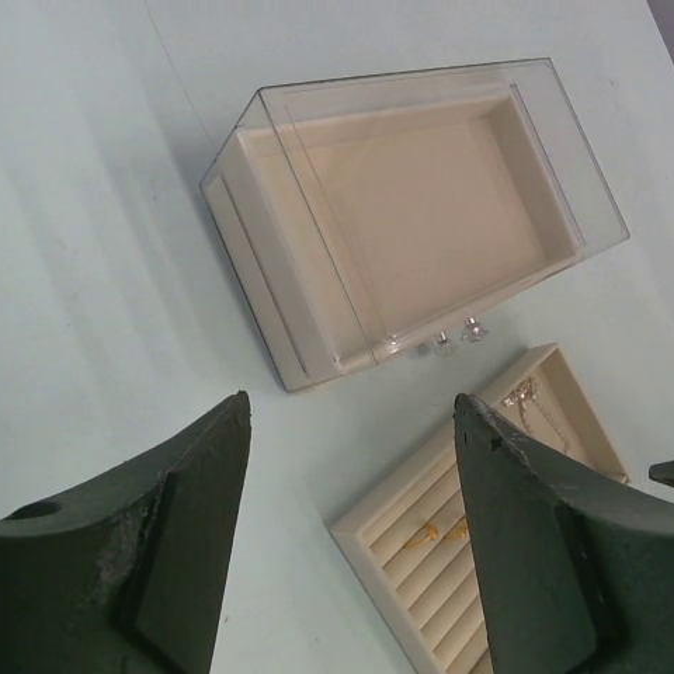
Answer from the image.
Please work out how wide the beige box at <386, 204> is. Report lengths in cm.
Somewhere near 14.4 cm.
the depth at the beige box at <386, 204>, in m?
Somewhere near 0.342 m.
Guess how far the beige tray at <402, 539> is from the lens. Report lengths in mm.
333 mm from the camera.
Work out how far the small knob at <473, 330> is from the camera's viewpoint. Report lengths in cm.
Roughly 34.6 cm from the viewpoint.
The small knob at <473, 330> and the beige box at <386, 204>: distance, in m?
Close to 0.096 m.
